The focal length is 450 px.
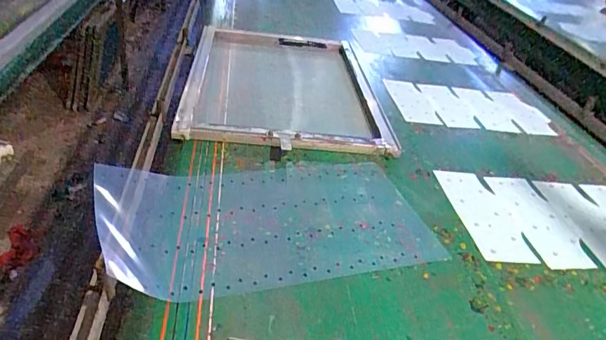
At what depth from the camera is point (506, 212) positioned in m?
0.98

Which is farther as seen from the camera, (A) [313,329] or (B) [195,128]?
(B) [195,128]

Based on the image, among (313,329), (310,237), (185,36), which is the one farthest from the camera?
(185,36)

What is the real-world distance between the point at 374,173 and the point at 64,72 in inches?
80.51

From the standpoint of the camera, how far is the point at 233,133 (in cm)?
103.5

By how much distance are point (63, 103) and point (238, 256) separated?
214.4cm

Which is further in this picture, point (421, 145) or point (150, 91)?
point (150, 91)

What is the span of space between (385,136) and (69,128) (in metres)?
1.93

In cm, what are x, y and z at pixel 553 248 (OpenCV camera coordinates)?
(48.3, 15.1, 89.5)

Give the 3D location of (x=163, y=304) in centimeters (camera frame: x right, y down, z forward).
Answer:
(-20.1, 19.4, 64.7)

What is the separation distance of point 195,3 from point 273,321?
1553 mm

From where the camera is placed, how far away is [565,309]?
30.45 inches

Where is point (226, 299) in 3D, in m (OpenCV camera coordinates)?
(-0.118, 0.199, 0.696)

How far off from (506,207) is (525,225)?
0.06 metres

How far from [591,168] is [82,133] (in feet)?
7.38

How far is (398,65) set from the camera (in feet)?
5.33

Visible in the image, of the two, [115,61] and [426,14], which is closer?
[426,14]

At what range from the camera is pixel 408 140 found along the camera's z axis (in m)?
1.16

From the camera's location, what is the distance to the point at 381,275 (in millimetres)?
785

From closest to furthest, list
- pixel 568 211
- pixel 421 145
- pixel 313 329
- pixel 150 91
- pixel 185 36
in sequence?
1. pixel 313 329
2. pixel 568 211
3. pixel 421 145
4. pixel 185 36
5. pixel 150 91

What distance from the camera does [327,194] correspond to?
0.94 metres

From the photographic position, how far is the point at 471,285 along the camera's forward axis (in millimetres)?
787

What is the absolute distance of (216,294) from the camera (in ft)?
2.29
